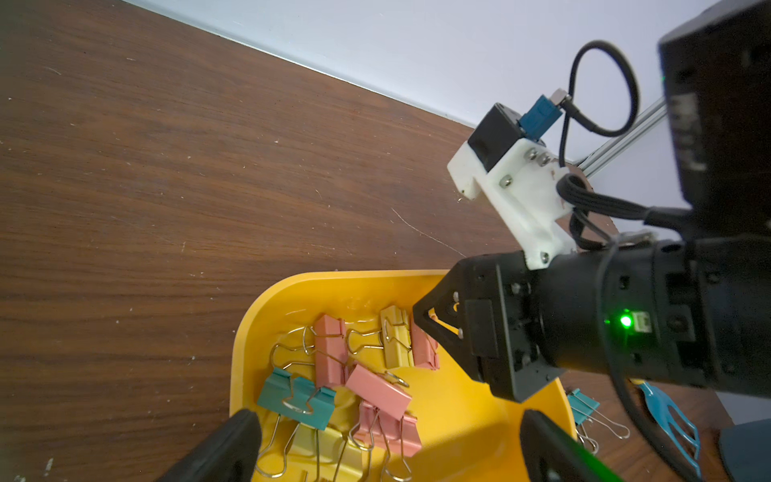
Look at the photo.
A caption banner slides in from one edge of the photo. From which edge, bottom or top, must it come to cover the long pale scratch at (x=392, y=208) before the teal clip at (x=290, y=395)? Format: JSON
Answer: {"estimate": "top"}
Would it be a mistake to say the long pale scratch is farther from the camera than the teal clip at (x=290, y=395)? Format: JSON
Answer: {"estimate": "no"}
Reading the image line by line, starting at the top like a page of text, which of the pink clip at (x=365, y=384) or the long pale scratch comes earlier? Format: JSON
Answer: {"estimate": "the long pale scratch"}
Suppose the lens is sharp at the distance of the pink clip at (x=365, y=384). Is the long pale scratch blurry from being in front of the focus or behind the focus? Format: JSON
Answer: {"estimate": "behind the focus"}
